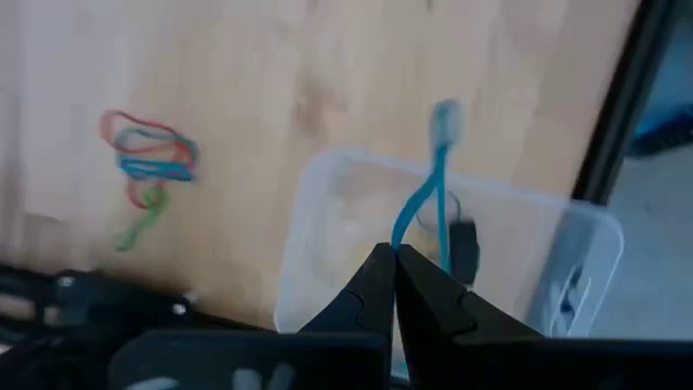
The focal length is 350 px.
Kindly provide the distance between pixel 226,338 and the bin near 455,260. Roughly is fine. Roughly 26 cm in a straight line.
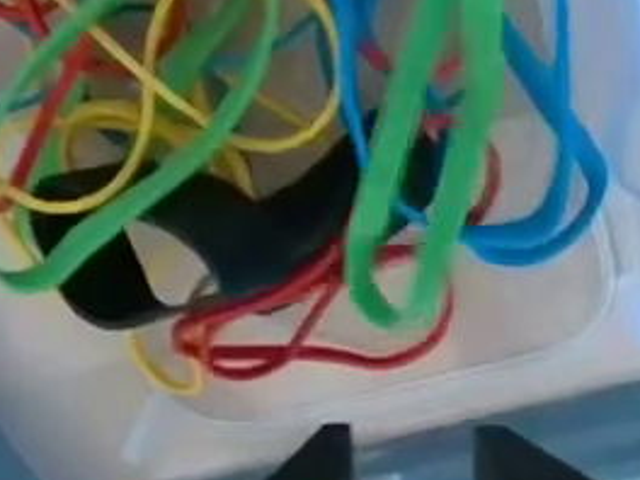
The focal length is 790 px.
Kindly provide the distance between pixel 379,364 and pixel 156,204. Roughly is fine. Roughly 8 cm in a straight line.
